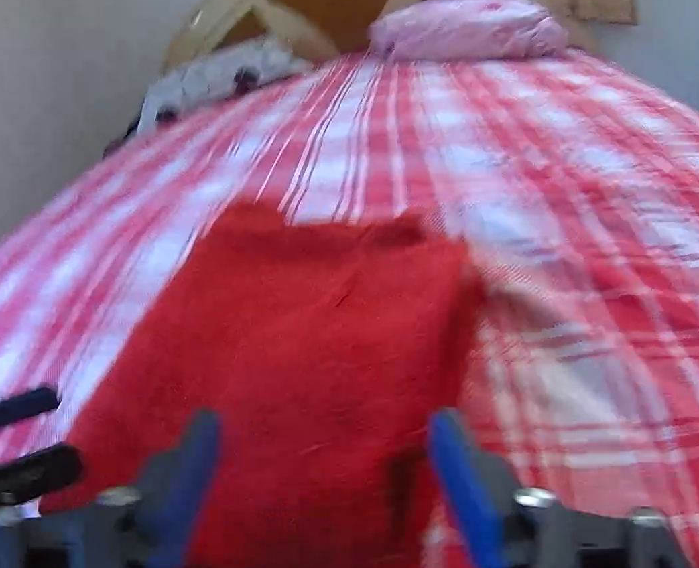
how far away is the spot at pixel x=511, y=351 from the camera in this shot 22.4 cm
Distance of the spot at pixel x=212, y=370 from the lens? 21.1 cm
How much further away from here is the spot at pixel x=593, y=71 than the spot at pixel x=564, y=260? 52.4 cm
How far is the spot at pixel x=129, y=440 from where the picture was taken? 18.8 cm
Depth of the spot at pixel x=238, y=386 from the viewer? 19.1 cm
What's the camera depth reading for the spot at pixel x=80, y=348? 31.0 cm
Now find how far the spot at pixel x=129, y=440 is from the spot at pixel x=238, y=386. 7.3 cm
